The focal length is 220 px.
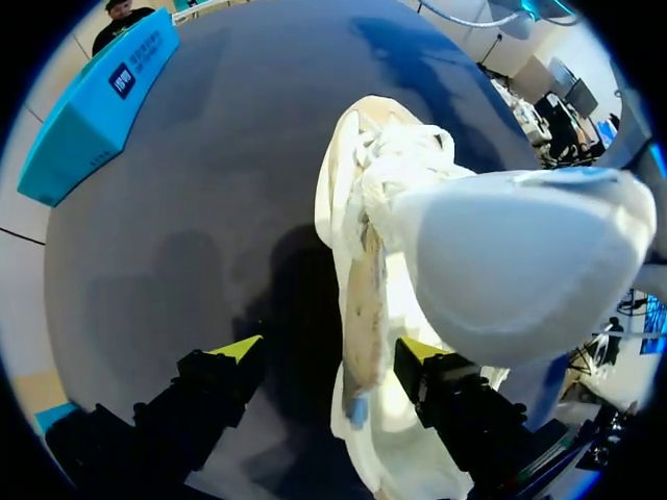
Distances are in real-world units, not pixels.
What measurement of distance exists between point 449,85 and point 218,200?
0.35 meters

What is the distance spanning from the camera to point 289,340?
0.526 feet

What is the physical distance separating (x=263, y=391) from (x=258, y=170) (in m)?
0.19

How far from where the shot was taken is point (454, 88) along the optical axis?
0.22 metres

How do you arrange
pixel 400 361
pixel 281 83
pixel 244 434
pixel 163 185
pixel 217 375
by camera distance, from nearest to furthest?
1. pixel 217 375
2. pixel 400 361
3. pixel 244 434
4. pixel 163 185
5. pixel 281 83

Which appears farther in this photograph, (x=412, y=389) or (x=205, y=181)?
(x=205, y=181)

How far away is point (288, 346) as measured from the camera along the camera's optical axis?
160mm

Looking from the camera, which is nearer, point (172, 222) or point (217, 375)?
point (217, 375)

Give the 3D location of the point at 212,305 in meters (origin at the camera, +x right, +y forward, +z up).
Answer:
(-0.099, 0.160, -0.042)

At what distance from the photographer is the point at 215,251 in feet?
0.55

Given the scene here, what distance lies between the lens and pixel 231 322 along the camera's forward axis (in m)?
0.16

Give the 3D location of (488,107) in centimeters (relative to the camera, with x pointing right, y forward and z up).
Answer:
(25.1, 22.4, 23.6)

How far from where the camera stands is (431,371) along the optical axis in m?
0.06

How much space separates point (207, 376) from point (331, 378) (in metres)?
0.12

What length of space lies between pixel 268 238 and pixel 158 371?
177 millimetres

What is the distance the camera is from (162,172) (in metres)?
0.17

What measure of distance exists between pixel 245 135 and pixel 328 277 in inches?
6.37

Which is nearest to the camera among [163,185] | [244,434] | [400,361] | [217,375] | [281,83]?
[217,375]

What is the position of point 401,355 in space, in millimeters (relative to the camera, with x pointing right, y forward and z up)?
(34, 95, -48)

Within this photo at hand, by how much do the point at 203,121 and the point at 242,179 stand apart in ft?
0.36

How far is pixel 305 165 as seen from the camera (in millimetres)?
184

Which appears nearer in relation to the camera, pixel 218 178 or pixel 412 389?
pixel 412 389

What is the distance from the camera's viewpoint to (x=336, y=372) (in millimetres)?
159
